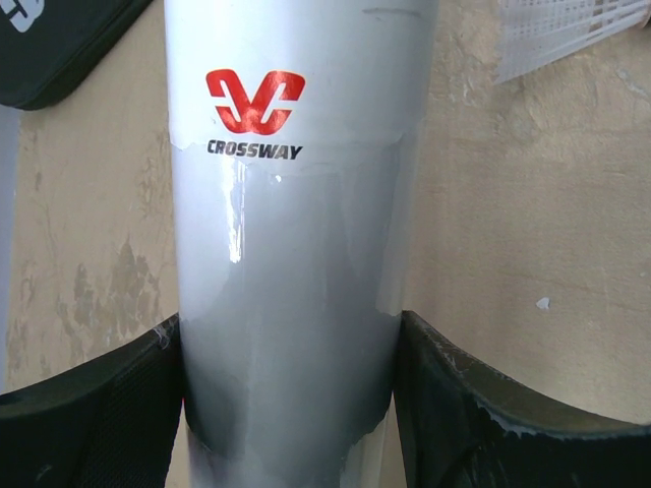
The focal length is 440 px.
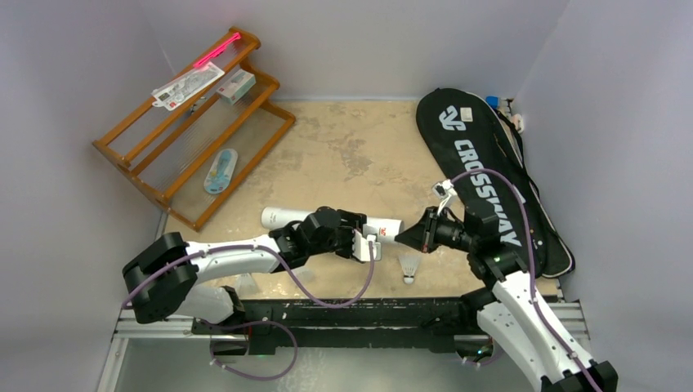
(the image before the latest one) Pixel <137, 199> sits 38.3 cm from the camera.
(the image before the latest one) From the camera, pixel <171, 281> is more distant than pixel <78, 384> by 26.5 cm.
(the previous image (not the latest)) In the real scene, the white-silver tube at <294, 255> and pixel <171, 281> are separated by 27.9 cm, point to point.
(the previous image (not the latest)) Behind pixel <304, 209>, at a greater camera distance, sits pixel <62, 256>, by 36.5 cm.
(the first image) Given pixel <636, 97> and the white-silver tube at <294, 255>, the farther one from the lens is pixel <636, 97>.
